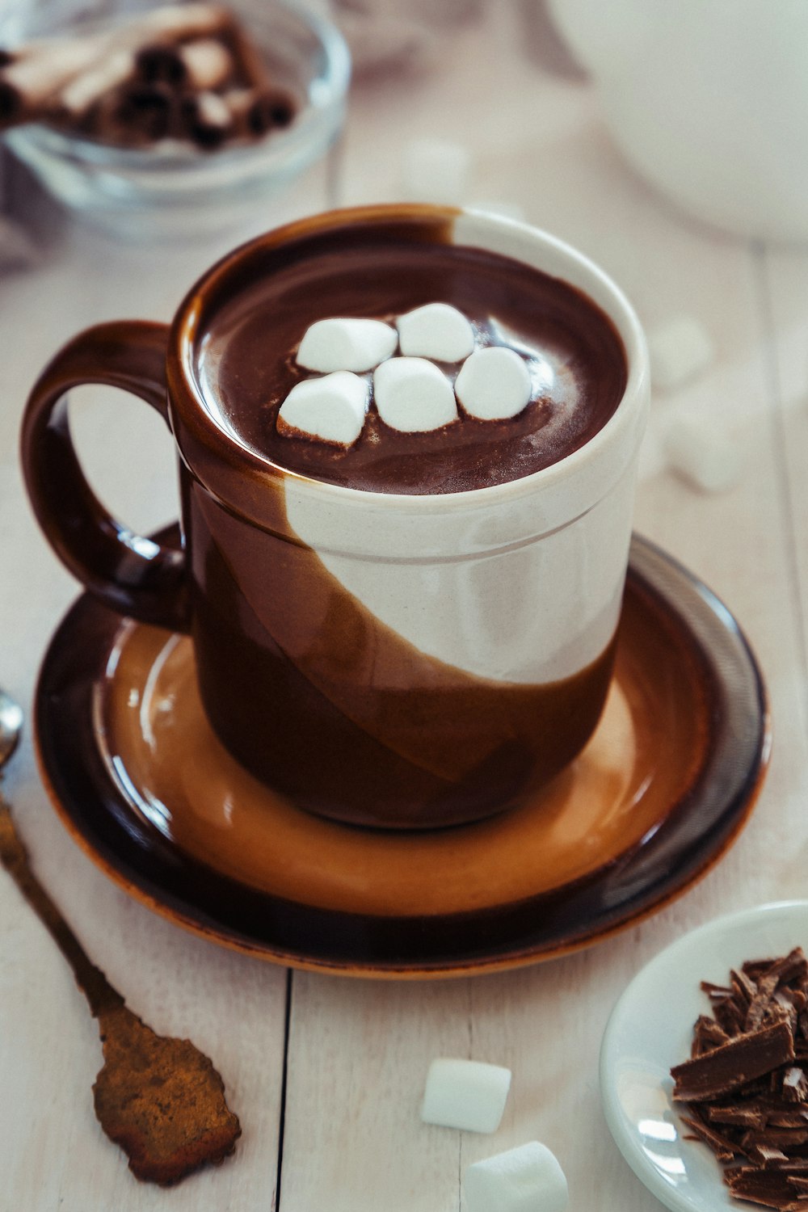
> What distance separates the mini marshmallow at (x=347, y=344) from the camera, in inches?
Its depth is about 15.2 in.
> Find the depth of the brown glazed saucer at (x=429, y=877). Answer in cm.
The brown glazed saucer at (x=429, y=877) sits about 40.7 cm away.
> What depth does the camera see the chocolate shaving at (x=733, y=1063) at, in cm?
Somewhere near 37.2 cm.
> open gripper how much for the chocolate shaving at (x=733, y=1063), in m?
Something like 0.008 m.
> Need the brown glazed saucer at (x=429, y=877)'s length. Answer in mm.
I'd say 140 mm.
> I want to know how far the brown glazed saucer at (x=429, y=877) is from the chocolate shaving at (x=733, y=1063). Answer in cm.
It's about 7.1 cm.
